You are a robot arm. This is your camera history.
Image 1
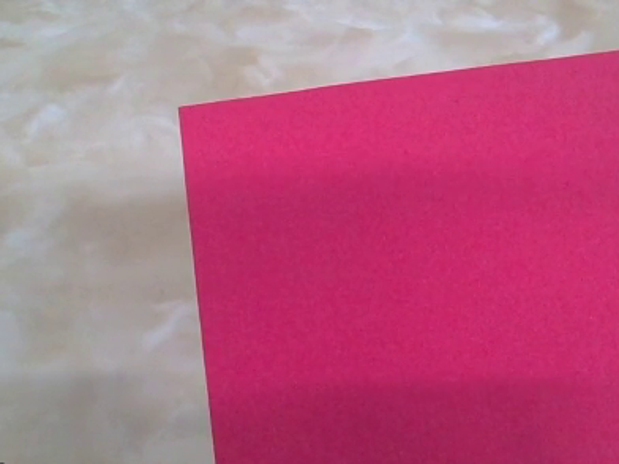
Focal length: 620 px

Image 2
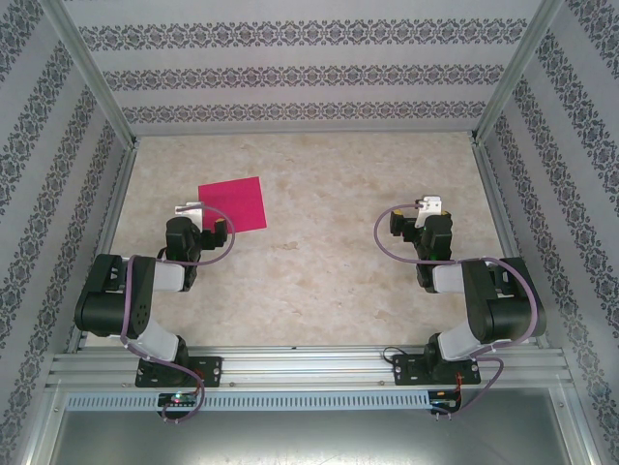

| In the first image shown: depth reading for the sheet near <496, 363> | 164 mm |
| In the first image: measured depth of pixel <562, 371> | 162 mm |
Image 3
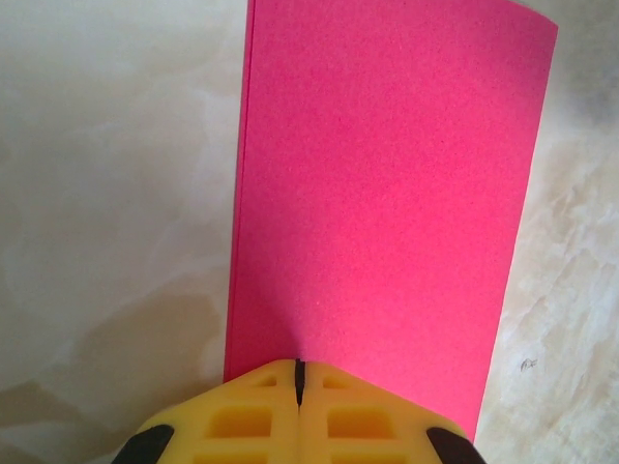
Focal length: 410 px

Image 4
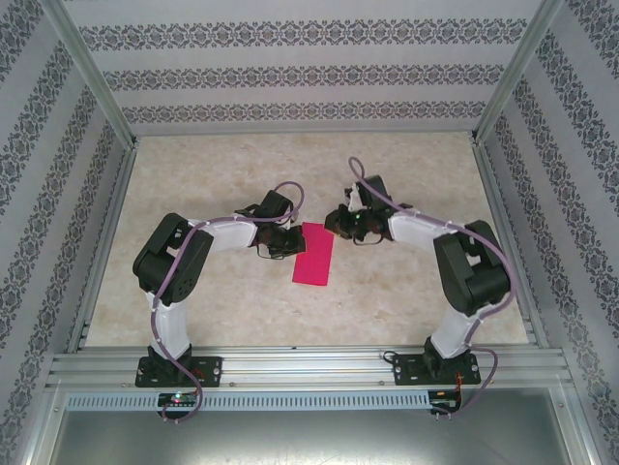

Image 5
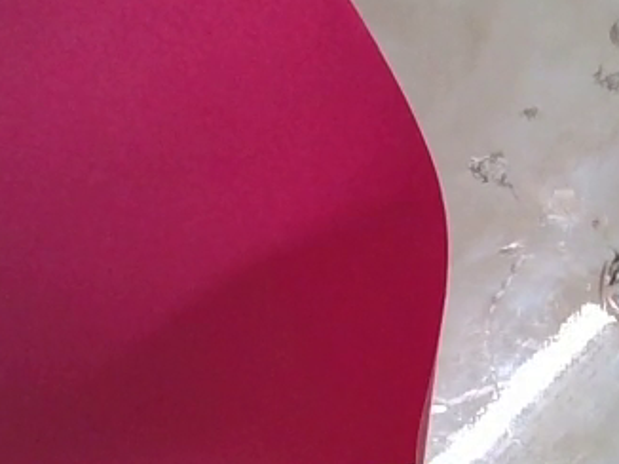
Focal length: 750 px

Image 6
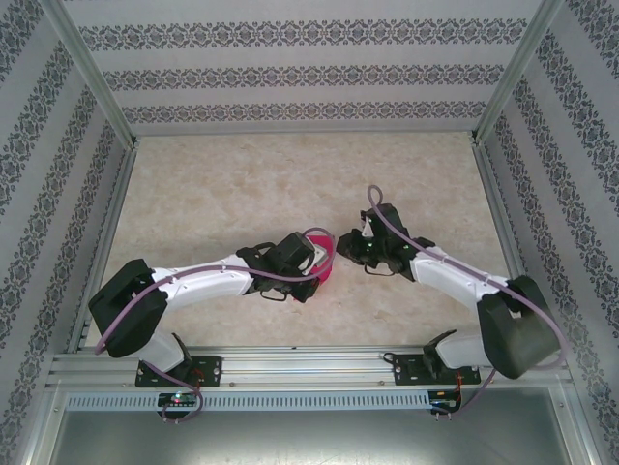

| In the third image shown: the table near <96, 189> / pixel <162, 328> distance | 27 mm |
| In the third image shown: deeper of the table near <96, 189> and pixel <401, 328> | pixel <401, 328> |
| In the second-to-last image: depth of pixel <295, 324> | 140 mm |
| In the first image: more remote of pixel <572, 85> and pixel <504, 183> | pixel <572, 85> |
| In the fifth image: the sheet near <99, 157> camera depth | 136 mm |
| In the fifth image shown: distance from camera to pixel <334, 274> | 142 mm |
